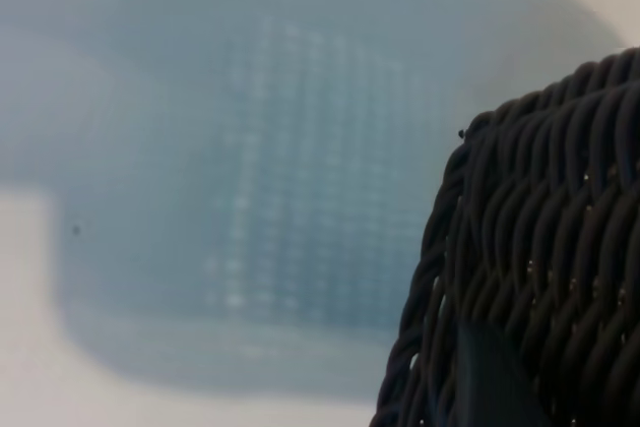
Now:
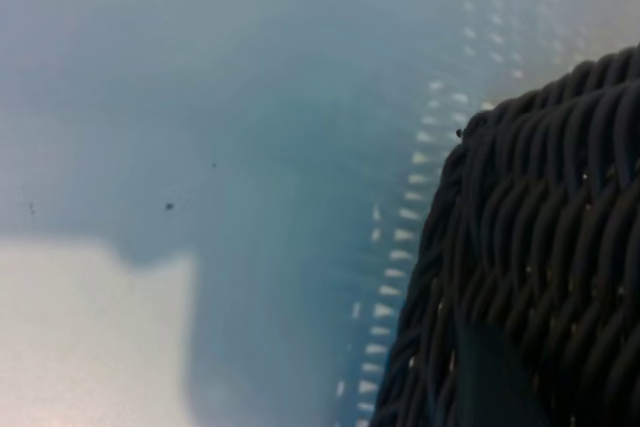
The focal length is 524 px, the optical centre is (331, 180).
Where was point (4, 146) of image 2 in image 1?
out of view
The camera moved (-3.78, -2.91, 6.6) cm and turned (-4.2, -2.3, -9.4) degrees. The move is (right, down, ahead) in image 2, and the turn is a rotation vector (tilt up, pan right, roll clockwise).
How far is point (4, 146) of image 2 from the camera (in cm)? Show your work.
Same point in image 1: out of view, so can't triangulate
Depth: about 14.7 cm
